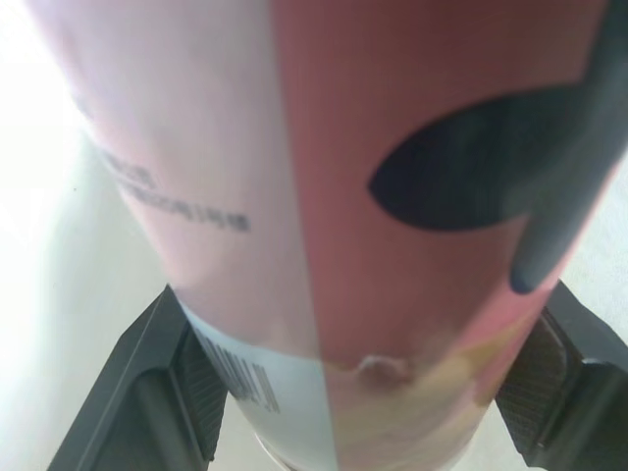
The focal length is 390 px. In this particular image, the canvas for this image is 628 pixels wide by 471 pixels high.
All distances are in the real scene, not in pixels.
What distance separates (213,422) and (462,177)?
2.32 inches

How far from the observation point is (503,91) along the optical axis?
38mm

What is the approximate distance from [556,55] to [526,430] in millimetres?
60

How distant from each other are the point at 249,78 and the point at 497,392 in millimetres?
68

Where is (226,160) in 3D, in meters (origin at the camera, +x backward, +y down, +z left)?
(-0.043, -0.008, 0.010)

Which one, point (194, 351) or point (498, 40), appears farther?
point (194, 351)

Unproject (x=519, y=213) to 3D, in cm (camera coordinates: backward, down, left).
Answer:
(-4.8, -0.3, -2.5)

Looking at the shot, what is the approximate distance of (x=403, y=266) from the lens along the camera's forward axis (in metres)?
0.049

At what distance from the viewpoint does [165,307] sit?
6.6 cm

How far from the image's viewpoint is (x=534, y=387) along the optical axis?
63 mm

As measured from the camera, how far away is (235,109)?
0.039 metres

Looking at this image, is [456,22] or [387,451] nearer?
[456,22]

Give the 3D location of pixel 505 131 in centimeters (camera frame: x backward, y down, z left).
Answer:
(-4.1, -1.1, -2.0)

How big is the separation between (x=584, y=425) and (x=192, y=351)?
0.062 metres

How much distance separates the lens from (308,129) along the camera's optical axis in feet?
0.129

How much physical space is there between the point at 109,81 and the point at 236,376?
45 millimetres

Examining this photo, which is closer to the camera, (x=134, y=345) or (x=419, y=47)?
(x=419, y=47)

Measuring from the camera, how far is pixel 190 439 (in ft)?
0.211

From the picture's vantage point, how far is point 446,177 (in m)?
0.042

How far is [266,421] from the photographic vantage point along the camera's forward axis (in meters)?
0.064
